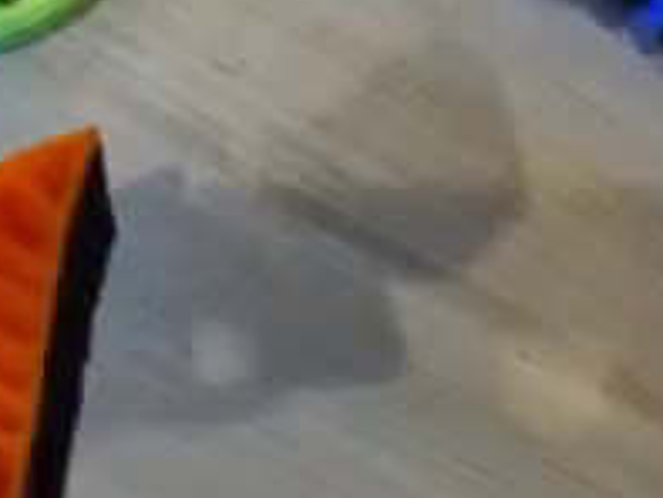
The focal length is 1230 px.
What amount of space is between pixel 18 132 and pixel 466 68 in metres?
0.107

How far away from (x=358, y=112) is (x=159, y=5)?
0.175ft

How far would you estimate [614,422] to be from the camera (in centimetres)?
30.6

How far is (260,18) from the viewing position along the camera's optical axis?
29.3 cm

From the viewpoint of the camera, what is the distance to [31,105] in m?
0.287

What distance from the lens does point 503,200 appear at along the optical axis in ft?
0.987

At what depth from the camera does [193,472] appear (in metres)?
0.294

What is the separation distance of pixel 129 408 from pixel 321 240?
0.191 feet

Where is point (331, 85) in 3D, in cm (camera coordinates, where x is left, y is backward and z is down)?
(0.0, -29.5, -4.0)

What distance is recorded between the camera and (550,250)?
0.303 m

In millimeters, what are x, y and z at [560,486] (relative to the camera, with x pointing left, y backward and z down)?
(-56, -304, 58)

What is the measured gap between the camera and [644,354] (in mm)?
306

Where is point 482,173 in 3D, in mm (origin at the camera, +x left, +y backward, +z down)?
(-37, -300, -19)

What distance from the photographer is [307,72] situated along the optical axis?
11.59 inches

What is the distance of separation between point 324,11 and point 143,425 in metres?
0.106

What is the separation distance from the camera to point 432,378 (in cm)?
30.0
